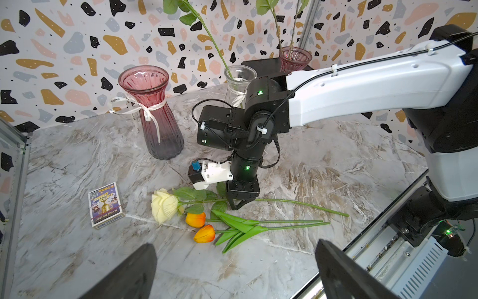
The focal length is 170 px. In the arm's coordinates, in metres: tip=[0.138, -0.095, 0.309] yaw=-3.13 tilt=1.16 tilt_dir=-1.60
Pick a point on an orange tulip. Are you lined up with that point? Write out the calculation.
Orange tulip: pixel (205, 236)
Going straight down, the gripper lands at: (223, 289)
Error right in the image ≈ -0.043 m
Error up in the image ≈ 0.083 m
Image right, in the arm's axes = (cos(yaw), sin(yaw)) = (cos(-3.13), sin(-3.13)) = (-1.000, -0.012)
Image up, in the arm's axes = (-sin(yaw), cos(yaw)) = (0.012, -1.000)
Move = error right × image right + error up × image up = -0.043 × (-1.000, -0.012) + 0.083 × (0.012, -1.000) = (0.044, -0.082) m
New position = tip + move = (0.138, -0.095) + (0.044, -0.082) = (0.182, -0.177) m
Length of the move = √(0.044² + (-0.082)²) = 0.093 m
Lined up (within 0.02 m)? 0.093 ≥ 0.02, so no
